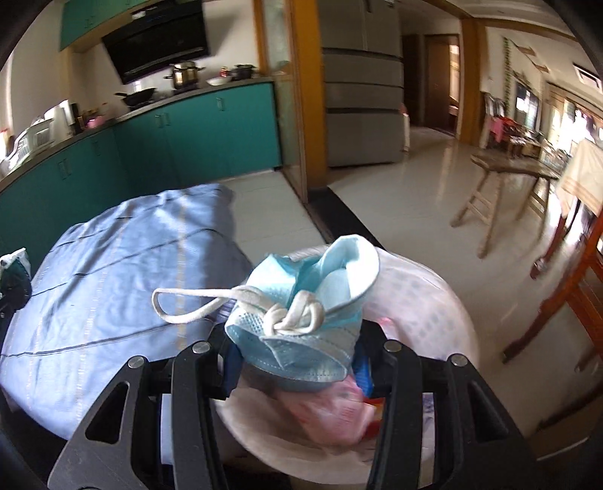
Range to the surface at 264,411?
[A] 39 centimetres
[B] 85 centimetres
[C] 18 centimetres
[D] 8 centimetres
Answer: [C] 18 centimetres
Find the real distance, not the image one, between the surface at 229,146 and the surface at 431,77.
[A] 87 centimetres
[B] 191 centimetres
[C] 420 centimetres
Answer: [C] 420 centimetres
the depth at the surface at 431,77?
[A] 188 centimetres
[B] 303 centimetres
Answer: [B] 303 centimetres
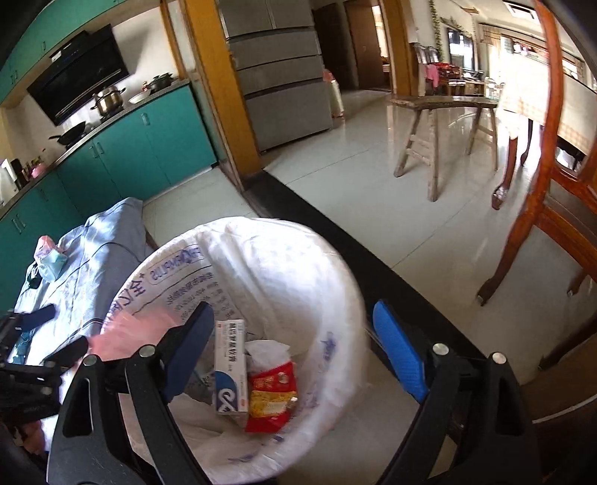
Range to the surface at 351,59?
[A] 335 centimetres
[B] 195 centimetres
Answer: [A] 335 centimetres
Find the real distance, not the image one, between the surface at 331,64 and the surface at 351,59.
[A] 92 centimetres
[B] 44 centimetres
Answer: [B] 44 centimetres
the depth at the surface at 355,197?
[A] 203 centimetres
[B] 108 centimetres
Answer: [B] 108 centimetres
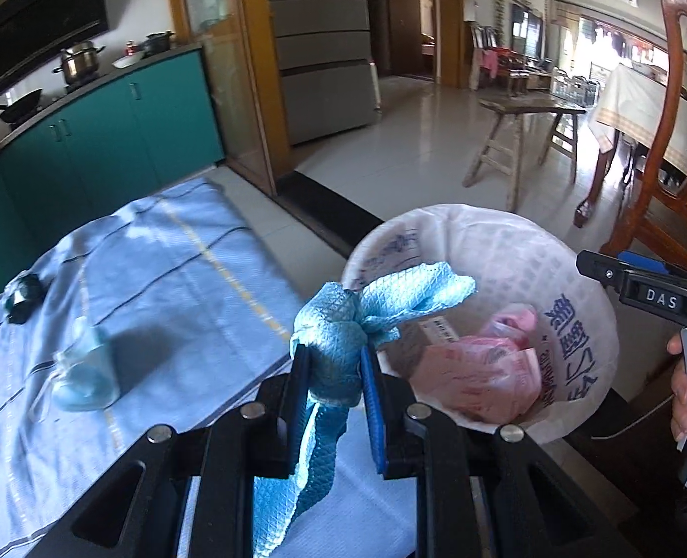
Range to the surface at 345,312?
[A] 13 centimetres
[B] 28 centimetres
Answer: [A] 13 centimetres
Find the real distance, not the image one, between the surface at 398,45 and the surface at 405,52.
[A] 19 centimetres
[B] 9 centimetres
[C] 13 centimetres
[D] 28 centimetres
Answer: [A] 19 centimetres
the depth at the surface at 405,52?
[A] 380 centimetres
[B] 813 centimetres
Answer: [A] 380 centimetres
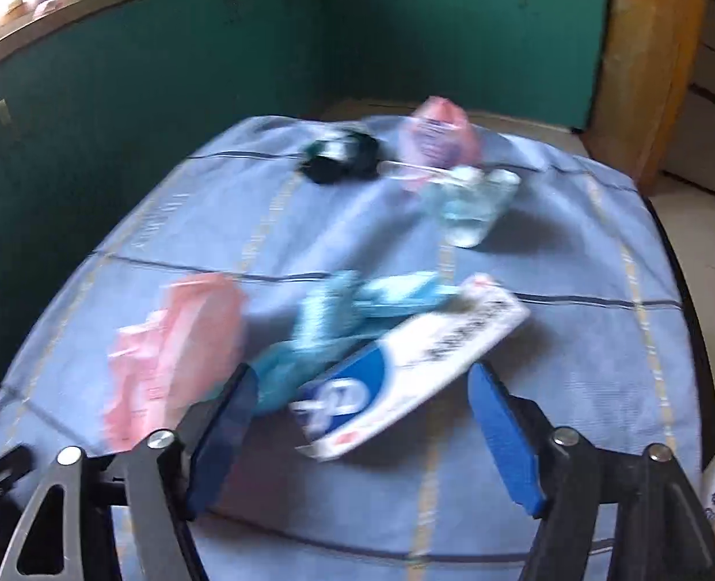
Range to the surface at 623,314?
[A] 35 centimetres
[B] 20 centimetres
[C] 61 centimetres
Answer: [B] 20 centimetres
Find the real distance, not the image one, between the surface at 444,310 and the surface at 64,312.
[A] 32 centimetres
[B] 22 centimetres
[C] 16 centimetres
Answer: [A] 32 centimetres
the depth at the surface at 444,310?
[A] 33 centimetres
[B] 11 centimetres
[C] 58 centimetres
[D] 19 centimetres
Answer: [D] 19 centimetres
